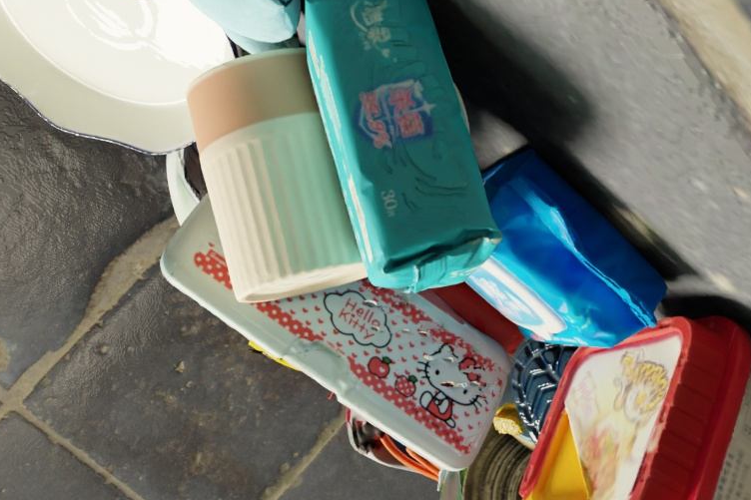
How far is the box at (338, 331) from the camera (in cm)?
52.4
